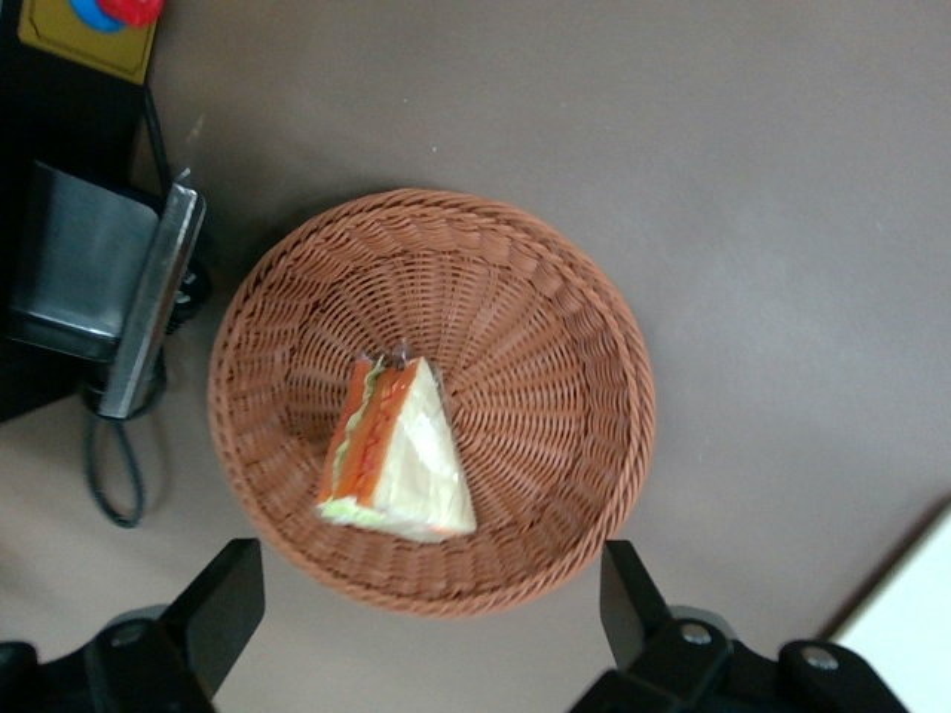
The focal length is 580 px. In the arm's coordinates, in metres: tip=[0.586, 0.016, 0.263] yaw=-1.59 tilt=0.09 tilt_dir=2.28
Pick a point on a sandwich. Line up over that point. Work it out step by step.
Sandwich: pixel (400, 453)
Going straight down, the gripper lands at: (482, 363)
Error right in the picture ≈ -0.044 m
Error up in the picture ≈ -0.038 m
Picture right, in the arm's axes = (cos(yaw), sin(yaw)) = (cos(-1.59), sin(-1.59)) = (-0.019, -1.000)
Picture up, in the arm's axes = (-sin(yaw), cos(yaw)) = (1.000, -0.019)
Move = error right * picture right + error up * picture up = -0.044 * (-0.019, -1.000) + (-0.038) * (1.000, -0.019) = (-0.037, 0.045) m
New position = tip + move = (0.586, 0.016) + (-0.037, 0.045) = (0.549, 0.061) m
Length of the move = sqrt((-0.037)^2 + 0.045^2) = 0.058 m
Already lined up (within 0.02 m)? 0.058 >= 0.02, so no
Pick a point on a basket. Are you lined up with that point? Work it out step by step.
Basket: pixel (580, 401)
Going straight down, the gripper lands at: (482, 363)
Error right in the picture ≈ 0.069 m
Error up in the picture ≈ -0.030 m
Picture right, in the arm's axes = (cos(yaw), sin(yaw)) = (cos(-1.59), sin(-1.59)) = (-0.019, -1.000)
Picture up, in the arm's axes = (-sin(yaw), cos(yaw)) = (1.000, -0.019)
Move = error right * picture right + error up * picture up = 0.069 * (-0.019, -1.000) + (-0.030) * (1.000, -0.019) = (-0.031, -0.068) m
New position = tip + move = (0.586, 0.016) + (-0.031, -0.068) = (0.555, -0.052) m
Length of the move = sqrt((-0.031)^2 + (-0.068)^2) = 0.075 m
Lined up (within 0.02 m)? 0.075 >= 0.02, so no
